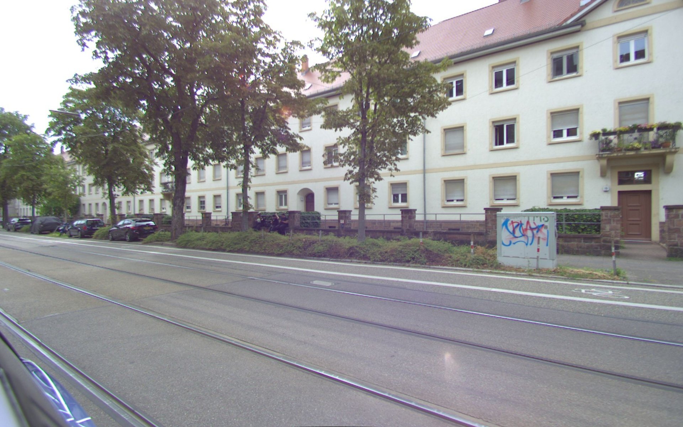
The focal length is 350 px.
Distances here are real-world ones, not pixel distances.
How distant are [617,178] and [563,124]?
3.44 metres

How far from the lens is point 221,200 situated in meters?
34.4

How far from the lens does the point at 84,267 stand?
11135 millimetres

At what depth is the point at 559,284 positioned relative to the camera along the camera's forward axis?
756 centimetres

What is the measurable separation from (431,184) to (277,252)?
11.6m

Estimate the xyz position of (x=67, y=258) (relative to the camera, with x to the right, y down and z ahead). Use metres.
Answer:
(-10.37, 1.72, 13.68)

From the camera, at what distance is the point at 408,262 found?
10.9 metres

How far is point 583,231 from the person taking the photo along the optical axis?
40.5 ft

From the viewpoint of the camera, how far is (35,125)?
44502 mm

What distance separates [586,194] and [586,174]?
0.94 m

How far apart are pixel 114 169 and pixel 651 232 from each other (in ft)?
100

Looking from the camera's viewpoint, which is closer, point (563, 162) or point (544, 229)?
point (544, 229)

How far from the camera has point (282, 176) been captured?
29.2 meters

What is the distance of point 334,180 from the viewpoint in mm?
26006

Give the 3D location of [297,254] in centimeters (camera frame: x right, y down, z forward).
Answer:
(-146, 152, 1327)

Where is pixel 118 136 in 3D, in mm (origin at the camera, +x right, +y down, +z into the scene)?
(-15659, -5337, 25529)

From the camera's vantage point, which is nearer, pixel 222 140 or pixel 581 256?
pixel 581 256

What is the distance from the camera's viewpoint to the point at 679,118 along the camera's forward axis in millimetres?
14896

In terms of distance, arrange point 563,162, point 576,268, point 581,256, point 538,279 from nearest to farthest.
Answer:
point 538,279
point 576,268
point 581,256
point 563,162

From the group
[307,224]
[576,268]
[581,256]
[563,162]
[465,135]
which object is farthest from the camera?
[307,224]

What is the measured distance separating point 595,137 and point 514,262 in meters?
11.0

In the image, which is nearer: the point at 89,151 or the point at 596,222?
the point at 596,222

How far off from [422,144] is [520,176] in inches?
232
